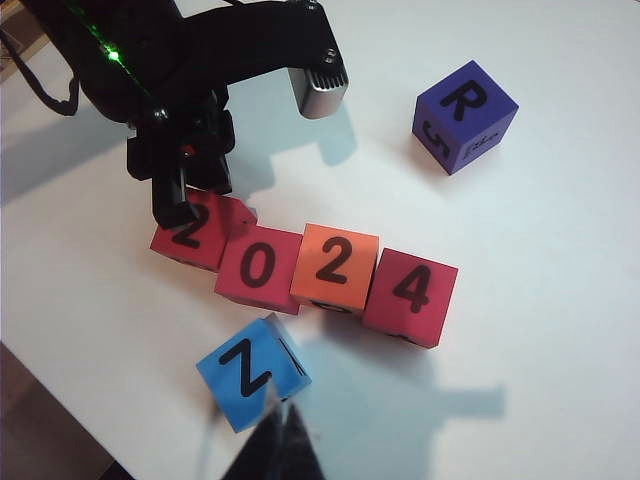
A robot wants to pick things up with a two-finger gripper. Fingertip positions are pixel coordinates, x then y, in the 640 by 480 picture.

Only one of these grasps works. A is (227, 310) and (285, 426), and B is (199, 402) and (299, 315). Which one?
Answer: B

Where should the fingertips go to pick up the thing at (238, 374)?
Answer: [[215, 407], [303, 340]]

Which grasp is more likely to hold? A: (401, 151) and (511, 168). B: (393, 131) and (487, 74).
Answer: B

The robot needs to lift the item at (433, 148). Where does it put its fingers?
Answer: [[423, 87], [489, 168]]

